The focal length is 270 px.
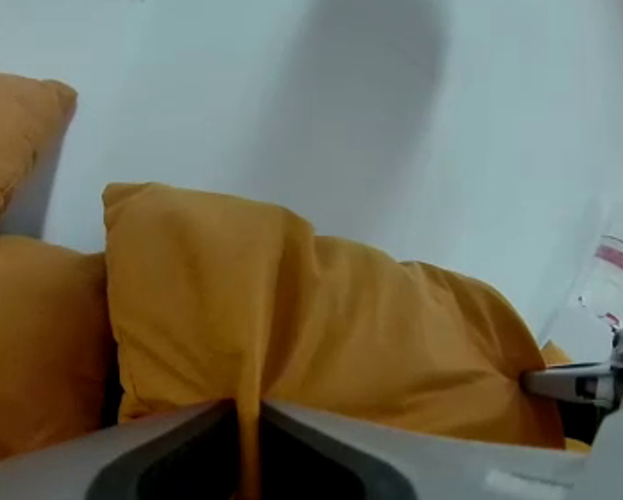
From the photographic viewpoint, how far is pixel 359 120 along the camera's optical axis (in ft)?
1.054

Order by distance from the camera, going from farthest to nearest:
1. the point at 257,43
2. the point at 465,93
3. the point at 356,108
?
1. the point at 465,93
2. the point at 356,108
3. the point at 257,43

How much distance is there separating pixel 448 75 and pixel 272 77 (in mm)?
280

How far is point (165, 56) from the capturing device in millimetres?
202

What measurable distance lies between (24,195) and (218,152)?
0.697 feet

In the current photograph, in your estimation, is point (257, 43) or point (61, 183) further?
point (257, 43)

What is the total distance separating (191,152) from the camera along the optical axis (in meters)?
0.245

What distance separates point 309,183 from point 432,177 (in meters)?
0.209

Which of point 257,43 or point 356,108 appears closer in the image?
point 257,43

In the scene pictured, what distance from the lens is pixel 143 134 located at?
8.51 inches

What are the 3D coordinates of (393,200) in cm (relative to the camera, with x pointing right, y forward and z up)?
(11.6, 38.5, 6.8)

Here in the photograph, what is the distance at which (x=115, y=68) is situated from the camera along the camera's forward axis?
0.600 ft

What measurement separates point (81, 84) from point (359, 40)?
310 millimetres

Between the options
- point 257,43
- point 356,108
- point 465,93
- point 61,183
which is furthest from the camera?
point 465,93

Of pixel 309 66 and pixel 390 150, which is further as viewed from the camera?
pixel 390 150

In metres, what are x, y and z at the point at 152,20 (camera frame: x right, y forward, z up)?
(-0.135, 0.184, 0.227)

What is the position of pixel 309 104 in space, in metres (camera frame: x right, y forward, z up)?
(0.004, 0.287, 0.162)

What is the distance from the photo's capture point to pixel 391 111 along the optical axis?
1.111ft

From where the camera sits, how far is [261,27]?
23.5 centimetres

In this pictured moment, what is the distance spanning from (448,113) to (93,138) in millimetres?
466

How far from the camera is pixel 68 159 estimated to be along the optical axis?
0.186 metres

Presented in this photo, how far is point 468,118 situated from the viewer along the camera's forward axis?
40.8cm

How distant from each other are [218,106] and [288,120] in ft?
0.252
